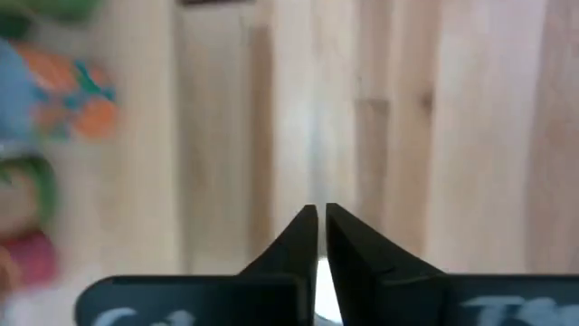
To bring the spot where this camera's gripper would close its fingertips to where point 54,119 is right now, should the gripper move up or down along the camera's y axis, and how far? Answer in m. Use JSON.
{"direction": "up", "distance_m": 0.048}

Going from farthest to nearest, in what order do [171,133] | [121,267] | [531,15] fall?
[531,15] > [121,267] > [171,133]

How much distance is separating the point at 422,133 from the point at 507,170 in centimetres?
9.0

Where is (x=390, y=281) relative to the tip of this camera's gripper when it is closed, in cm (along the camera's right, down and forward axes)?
(0.8, 0.3, -5.5)

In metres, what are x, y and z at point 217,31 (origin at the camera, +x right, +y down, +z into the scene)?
(-0.090, -0.161, 0.348)

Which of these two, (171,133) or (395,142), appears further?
(395,142)

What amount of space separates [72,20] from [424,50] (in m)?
0.304

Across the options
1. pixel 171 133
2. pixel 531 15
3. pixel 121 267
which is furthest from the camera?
pixel 531 15

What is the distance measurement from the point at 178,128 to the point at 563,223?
0.366m

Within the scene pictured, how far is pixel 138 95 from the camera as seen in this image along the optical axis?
0.214m

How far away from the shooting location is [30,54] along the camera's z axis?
176 millimetres

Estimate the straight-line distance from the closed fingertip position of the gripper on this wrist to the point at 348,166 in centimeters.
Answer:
22.7

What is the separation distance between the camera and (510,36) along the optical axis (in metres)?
0.276

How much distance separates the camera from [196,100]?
1.202ft

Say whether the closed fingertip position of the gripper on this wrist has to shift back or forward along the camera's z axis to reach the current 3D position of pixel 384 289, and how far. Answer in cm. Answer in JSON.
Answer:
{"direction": "back", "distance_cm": 5.5}

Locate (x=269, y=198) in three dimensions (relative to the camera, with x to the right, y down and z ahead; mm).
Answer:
(-29, 40, 358)

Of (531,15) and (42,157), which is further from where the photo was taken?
(531,15)

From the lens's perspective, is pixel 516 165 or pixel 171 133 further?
pixel 516 165

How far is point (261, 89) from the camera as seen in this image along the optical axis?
0.344 m

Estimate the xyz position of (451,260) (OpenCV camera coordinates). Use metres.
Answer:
(0.172, 0.102, 0.315)

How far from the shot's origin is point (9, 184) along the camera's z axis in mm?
214

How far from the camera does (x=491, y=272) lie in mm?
306

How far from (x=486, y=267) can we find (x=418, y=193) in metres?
0.105

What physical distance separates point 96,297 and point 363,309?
53 mm

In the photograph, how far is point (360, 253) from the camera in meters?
0.068

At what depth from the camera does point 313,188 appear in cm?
34.3

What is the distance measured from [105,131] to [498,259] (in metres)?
0.387
